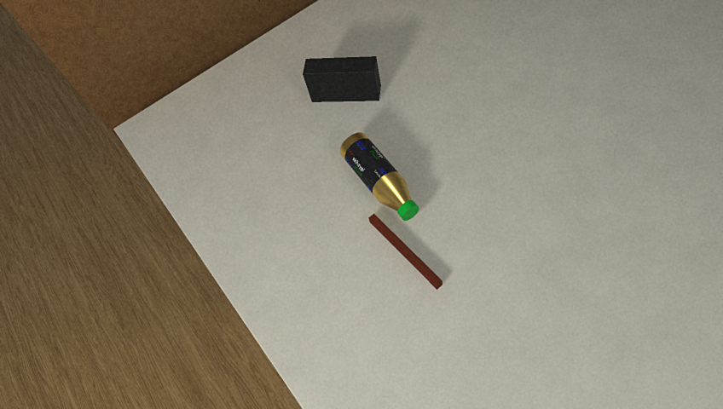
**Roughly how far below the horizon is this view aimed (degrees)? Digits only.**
58

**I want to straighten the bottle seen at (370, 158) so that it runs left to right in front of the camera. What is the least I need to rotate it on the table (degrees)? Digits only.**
57

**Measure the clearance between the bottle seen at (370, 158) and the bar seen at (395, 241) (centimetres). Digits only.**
2

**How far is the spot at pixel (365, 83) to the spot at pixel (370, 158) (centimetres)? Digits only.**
16

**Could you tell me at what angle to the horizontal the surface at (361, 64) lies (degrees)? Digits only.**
0

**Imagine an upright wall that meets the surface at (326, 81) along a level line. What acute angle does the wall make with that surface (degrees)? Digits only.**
0

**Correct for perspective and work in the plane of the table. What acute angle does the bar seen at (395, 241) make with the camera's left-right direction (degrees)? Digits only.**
51

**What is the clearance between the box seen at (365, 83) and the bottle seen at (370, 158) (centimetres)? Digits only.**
10

